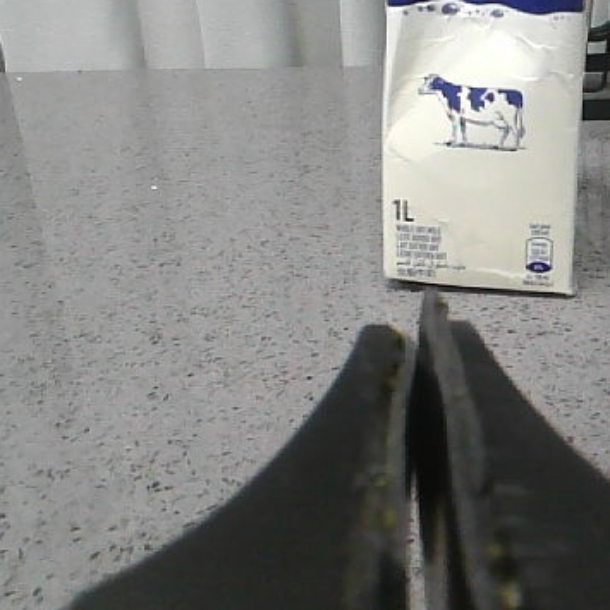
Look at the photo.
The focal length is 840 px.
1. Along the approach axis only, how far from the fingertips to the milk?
Close to 198 millimeters.
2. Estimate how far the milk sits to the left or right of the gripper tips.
Something like 29 millimeters right.
